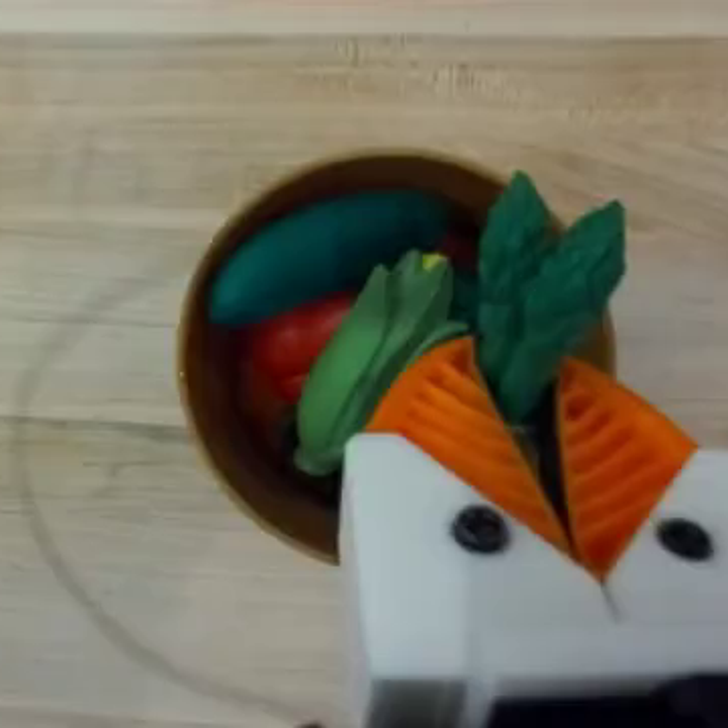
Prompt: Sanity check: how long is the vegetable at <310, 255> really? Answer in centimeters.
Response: About 9.2 cm.

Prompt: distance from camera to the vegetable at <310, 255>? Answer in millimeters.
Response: About 267 mm.

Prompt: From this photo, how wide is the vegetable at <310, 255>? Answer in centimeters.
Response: About 3.3 cm.

